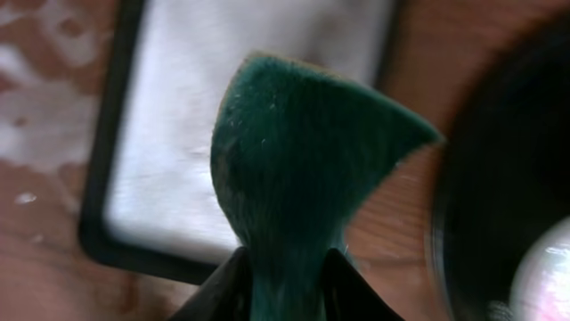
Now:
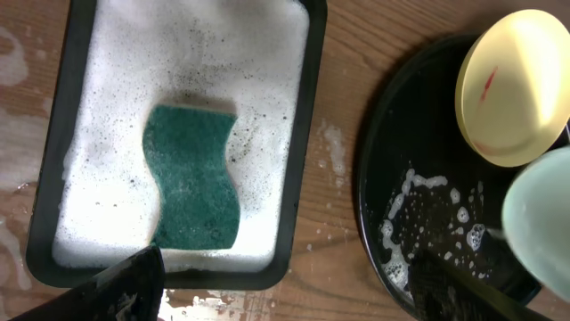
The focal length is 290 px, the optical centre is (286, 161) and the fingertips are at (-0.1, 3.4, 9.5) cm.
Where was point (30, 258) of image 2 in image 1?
[83, 228]
